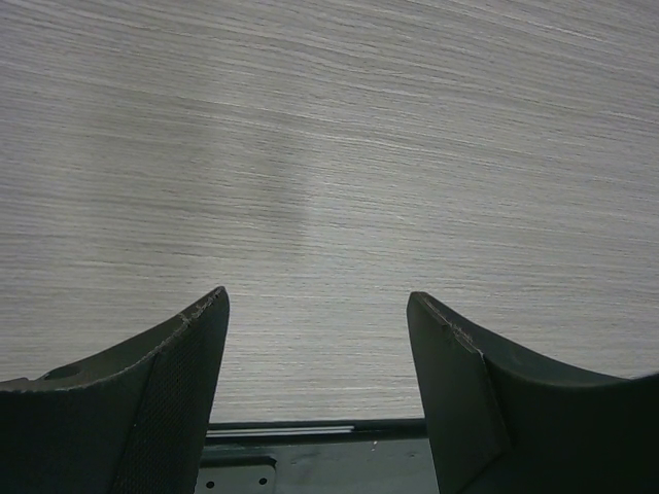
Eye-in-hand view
For this image, determine the depth of pixel (32, 116). In mm, please. Number only.
=> 236
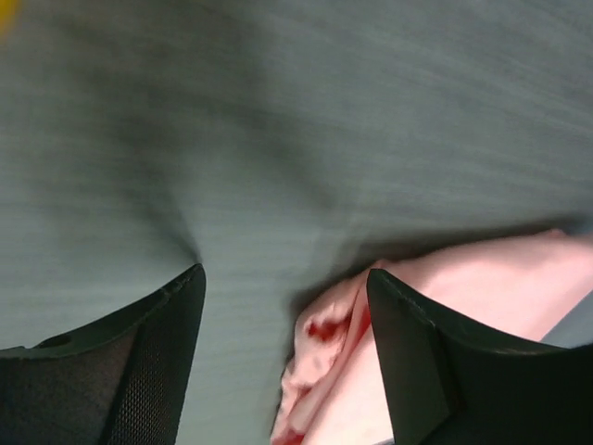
For this image, determine the depth of pixel (337, 253). In mm, please. Number only.
=> 183
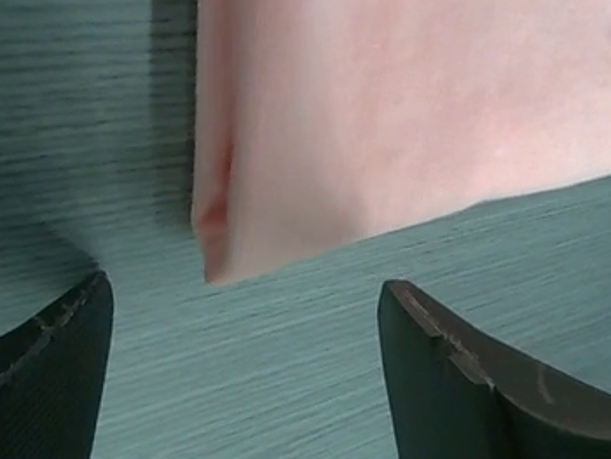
For this image, determine the depth of pixel (550, 68). In mm, please. Number only.
=> 181
